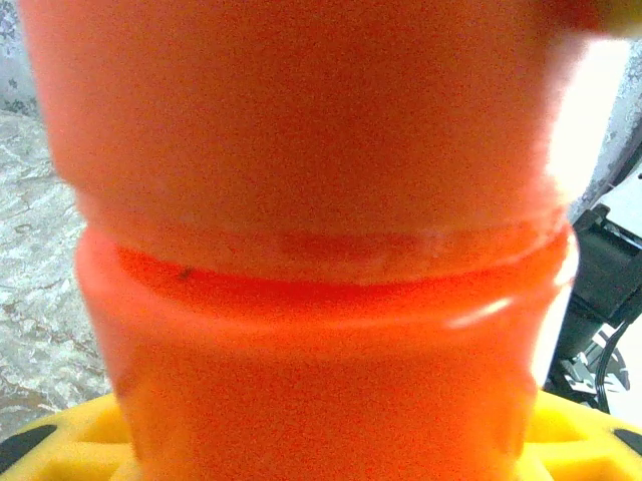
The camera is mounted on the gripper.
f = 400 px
* **viewer distance to the spot at pixel column 379, row 438:** 5 cm.
* **viewer distance to the spot at pixel column 593, row 383:** 38 cm.
* **viewer distance to the spot at pixel column 304, row 302:** 5 cm.
* **viewer distance to the spot at pixel column 443, row 350:** 5 cm.
* **viewer distance to the spot at pixel column 94, row 154:** 5 cm.
* **viewer distance to the spot at pixel column 518, row 86:** 4 cm.
* **depth of the spot at pixel column 87, row 362:** 26 cm.
* **direct distance the spot at pixel column 87, row 362–the spot at pixel column 593, row 383:** 44 cm.
